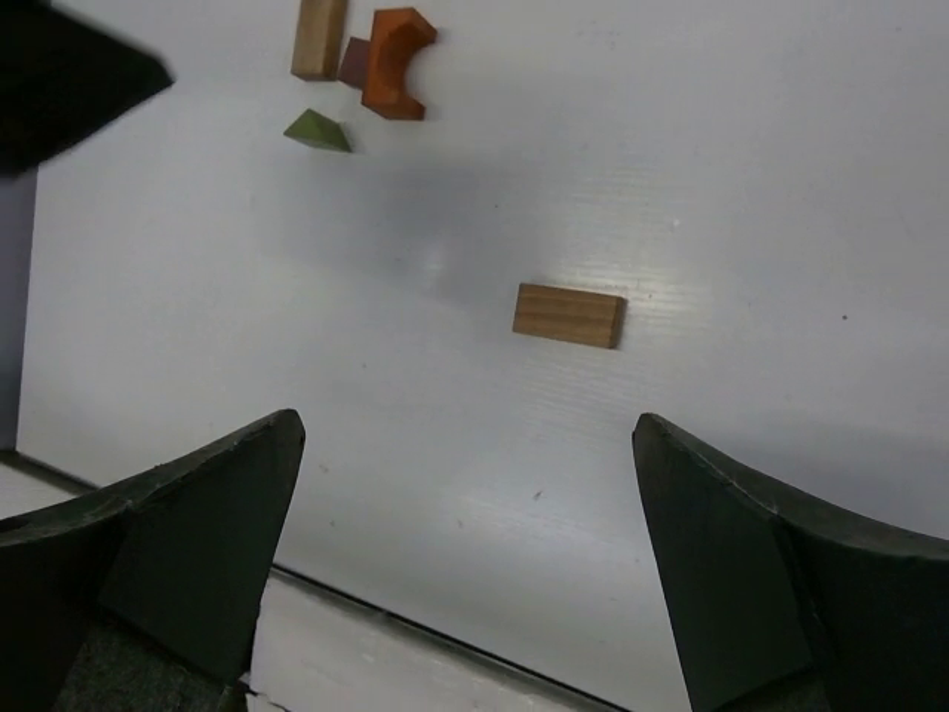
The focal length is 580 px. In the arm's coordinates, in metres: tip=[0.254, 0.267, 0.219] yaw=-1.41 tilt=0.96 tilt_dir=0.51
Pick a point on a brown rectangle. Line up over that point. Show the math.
Brown rectangle: at (552, 312)
Where the gripper would land: (636, 388)
Gap right in the image ≈ -0.046 m
Gap up in the image ≈ 0.044 m
Image right, in the arm's axes = (cos(yaw), sin(yaw)) = (cos(-1.41), sin(-1.41)) = (0.160, -0.987)
Image up, in the arm's axes = (-sin(yaw), cos(yaw)) = (0.987, 0.160)
Move = gap right × image right + gap up × image up = -0.046 × (0.160, -0.987) + 0.044 × (0.987, 0.160) = (0.036, 0.052) m
Goal = tip + move = (0.254, 0.267) + (0.036, 0.052) = (0.290, 0.319) m
Length of the move = √(0.036² + 0.052²) = 0.063 m
Lined up already (within 0.02 m)? 0.063 ≥ 0.02, so no
